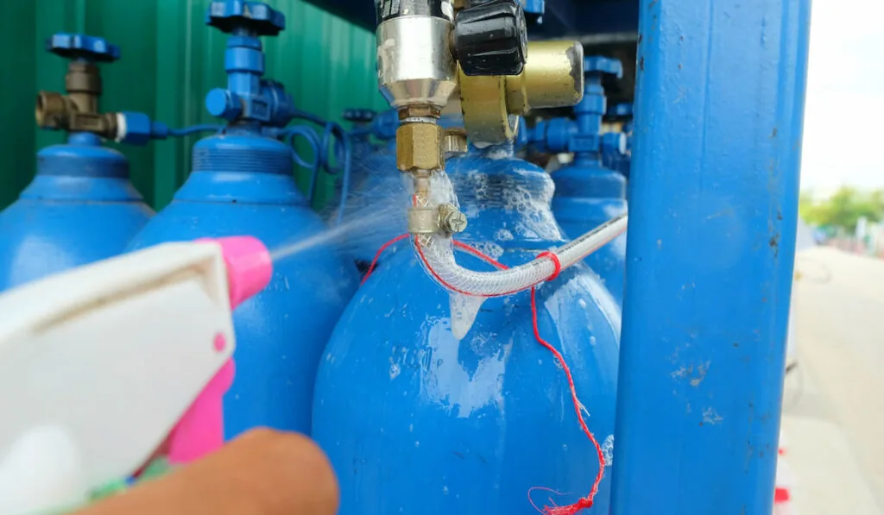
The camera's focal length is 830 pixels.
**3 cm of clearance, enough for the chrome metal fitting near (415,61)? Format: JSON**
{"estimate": false}

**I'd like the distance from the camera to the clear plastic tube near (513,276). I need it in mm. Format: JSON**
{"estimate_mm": 500}

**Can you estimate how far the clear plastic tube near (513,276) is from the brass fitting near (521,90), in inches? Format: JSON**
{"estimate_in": 5}

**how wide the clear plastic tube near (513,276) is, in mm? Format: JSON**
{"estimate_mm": 14}

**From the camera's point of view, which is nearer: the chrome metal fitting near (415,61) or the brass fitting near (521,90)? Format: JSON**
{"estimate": "chrome metal fitting"}

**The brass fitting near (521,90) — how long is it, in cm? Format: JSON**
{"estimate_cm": 8}

